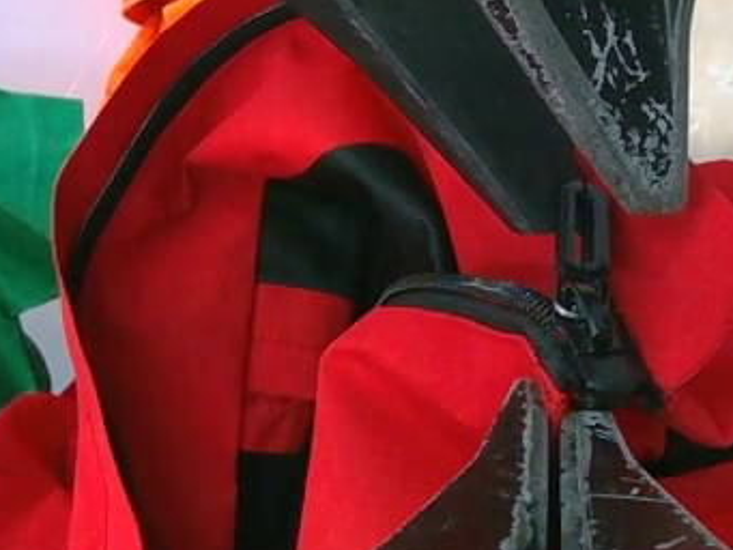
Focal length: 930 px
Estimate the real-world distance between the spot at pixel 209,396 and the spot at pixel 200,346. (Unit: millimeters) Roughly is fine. 18mm
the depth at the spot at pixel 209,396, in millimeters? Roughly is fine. 353mm
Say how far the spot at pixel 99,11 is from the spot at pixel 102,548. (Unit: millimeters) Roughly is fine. 529mm
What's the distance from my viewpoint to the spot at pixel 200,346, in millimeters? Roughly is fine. 351mm
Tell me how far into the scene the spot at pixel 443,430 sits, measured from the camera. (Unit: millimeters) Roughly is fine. 197mm
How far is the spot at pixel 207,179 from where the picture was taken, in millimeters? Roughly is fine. 348mm
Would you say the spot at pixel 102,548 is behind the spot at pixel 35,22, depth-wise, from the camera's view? No
